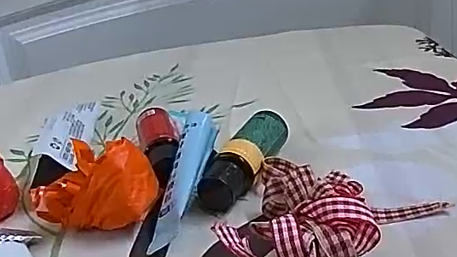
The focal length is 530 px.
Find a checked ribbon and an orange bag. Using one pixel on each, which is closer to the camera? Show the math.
Checked ribbon: at (321, 224), depth: about 18.4 cm
Orange bag: at (113, 189), depth: about 22.3 cm
Comparison: 18.4 < 22.3
Closer: checked ribbon
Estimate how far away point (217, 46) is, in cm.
51.9
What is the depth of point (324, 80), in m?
0.391
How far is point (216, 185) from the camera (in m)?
0.235
